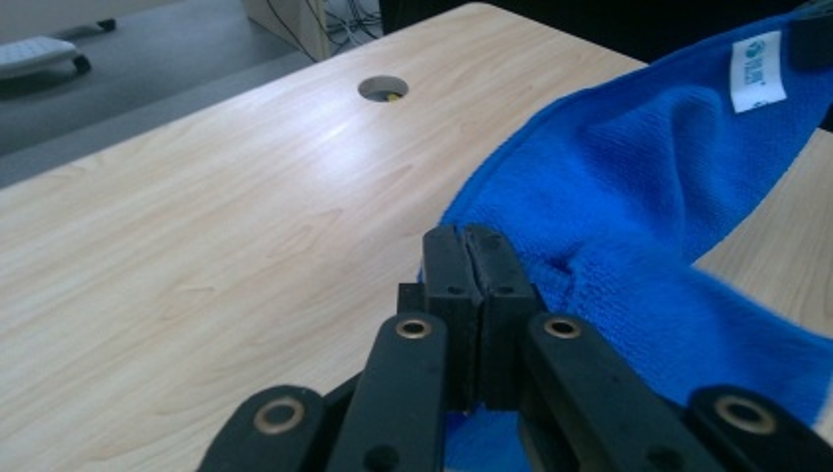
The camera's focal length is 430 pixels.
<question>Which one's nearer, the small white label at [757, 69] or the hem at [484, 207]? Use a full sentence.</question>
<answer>Of the hem at [484, 207] and the small white label at [757, 69], the one nearer the lens is the hem.</answer>
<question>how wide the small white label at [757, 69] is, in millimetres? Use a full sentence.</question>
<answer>The breadth of the small white label at [757, 69] is about 22 millimetres.</answer>
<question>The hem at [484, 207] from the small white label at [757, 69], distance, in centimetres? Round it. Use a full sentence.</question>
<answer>Going straight from the hem at [484, 207] to the small white label at [757, 69] covers 15 centimetres.</answer>
